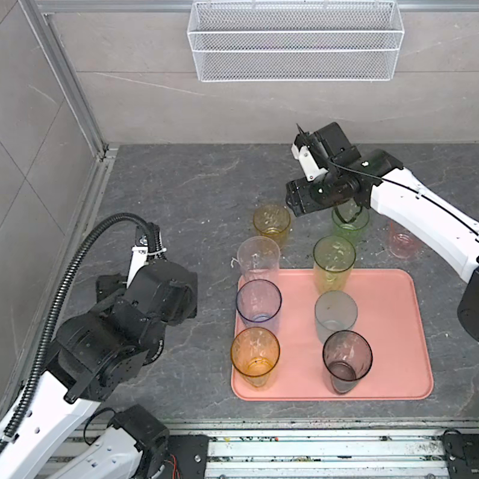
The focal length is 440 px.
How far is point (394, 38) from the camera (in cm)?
91.6
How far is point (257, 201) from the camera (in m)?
1.115
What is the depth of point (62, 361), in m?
0.452
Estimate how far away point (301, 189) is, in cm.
80.2
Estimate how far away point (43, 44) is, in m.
0.992
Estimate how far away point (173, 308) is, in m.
0.524
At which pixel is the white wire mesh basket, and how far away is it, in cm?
(231, 47), 90.4 cm
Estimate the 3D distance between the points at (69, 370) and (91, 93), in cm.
87.3
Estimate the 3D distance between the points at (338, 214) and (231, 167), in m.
0.490
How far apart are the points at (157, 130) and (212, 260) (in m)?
0.442
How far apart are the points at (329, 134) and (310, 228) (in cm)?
40.7
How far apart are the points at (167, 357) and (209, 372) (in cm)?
9.2
